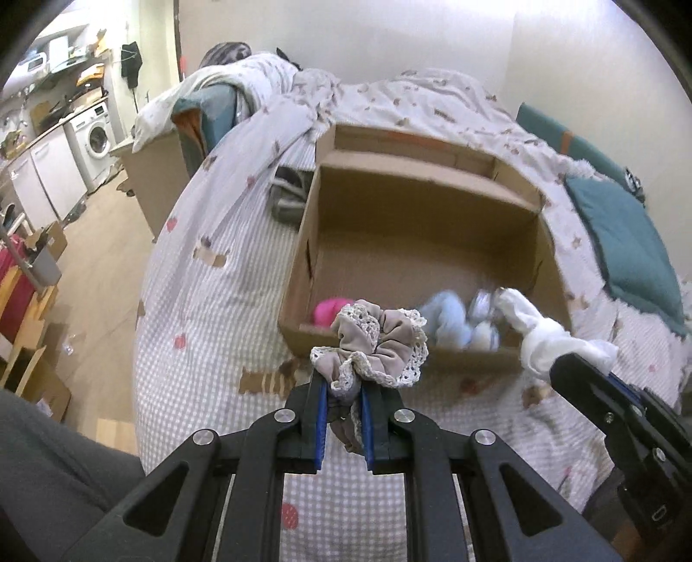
Q1. Say which is more distant from the camera: the spot at pixel 344,365 or the spot at pixel 334,76. Use a full sentence.
A1. Of the two, the spot at pixel 344,365 and the spot at pixel 334,76, the farther is the spot at pixel 334,76.

Q2. I want to know how far the spot at pixel 334,76 is from the spot at pixel 264,102. Use a full sentence.
A2. The Euclidean distance from the spot at pixel 334,76 to the spot at pixel 264,102 measures 0.922 metres.

Q3. How far apart, point to point, are the spot at pixel 344,365 and the spot at pixel 550,188? Use a full sentence.
A3. A straight line from the spot at pixel 344,365 to the spot at pixel 550,188 would be 0.877 metres long.

Q4. Going by depth from the camera, is the spot at pixel 301,136 the nearer one relative to the spot at pixel 283,457? Yes or no?
A4. no

Q5. what depth is the spot at pixel 550,188 at
Use a full sentence.
A5. The depth of the spot at pixel 550,188 is 0.587 metres.

